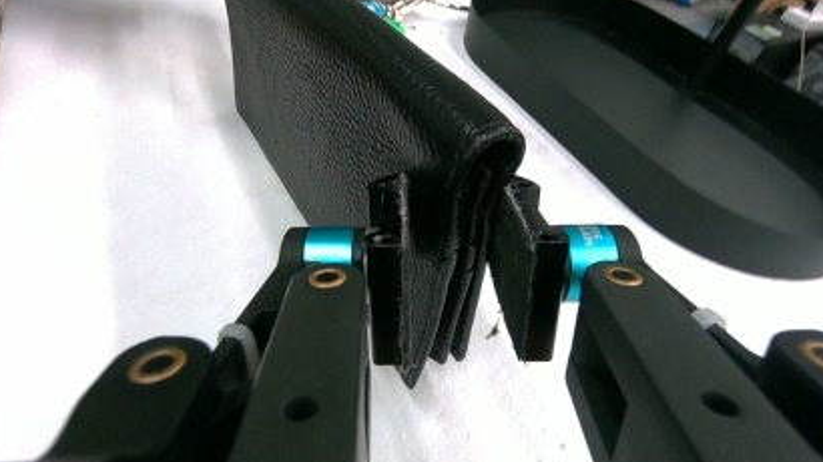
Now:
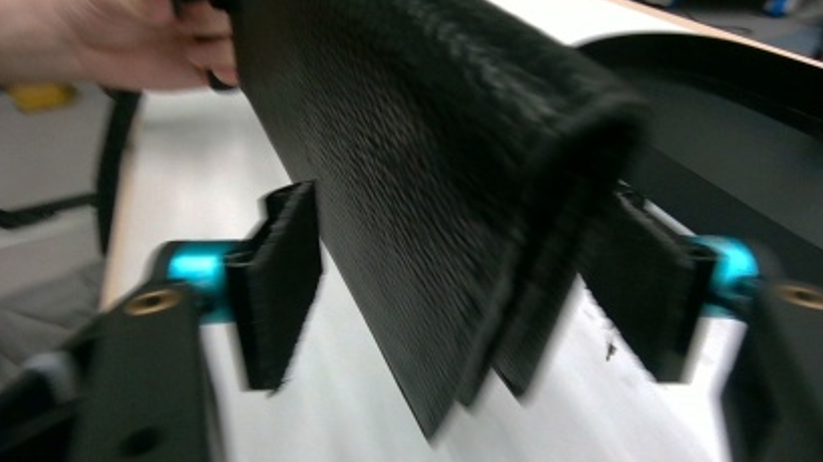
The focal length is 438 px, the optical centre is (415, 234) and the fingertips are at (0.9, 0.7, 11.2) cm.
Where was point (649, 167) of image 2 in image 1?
[546, 92]
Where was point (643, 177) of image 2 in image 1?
[541, 102]
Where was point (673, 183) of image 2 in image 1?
[564, 108]
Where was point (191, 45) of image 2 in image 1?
out of view
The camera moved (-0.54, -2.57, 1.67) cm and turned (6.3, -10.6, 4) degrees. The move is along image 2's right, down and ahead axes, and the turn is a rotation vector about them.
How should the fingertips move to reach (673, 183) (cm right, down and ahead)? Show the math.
In image 1: (564, 108)
Lens distortion: small
Corrected for the turn = (564, 108) rotated by (-6.3, 10.6, -4) degrees = (648, 137)
Disparity in y = 137 - 183 = -46 px
Pixels from centre = 137 - 234 = -97 px
Depth = (focal length · move down - pixels from centre · move ahead) / disparity = (438 · (-2.57) - (-97) · 1.67) / (-46) = (-1125.66 - (-161.99)) / (-46) = -963.67 / (-46) = 20.9 cm
Right of the camera = (x - centre x) · depth / focal length = (673 - 415) · 20.9 / 438 = 12.3 cm
Down from the camera = (y - centre y) · depth / focal length = (183 - 234) · 20.9 / 438 = -2.4 cm
From the fingertips = (right, down, depth) - fingertips = (12.3, -2.4, 20.9) - (0.9, 0.7, 11.2) = (11.4, -3.1, 9.7) cm
Between the fingers? no
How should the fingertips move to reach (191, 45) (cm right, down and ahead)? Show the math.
In image 1: out of view, so can't triangulate
Depth ≈ 25.0 cm
Right of the camera ≈ -12.9 cm
Down from the camera ≈ -10.9 cm
From the fingertips = (right, down, depth) - fingertips = (-12.9, -10.9, 25.0) - (0.9, 0.7, 11.2) = (-13.8, -11.6, 13.8) cm
Between the fingers? no
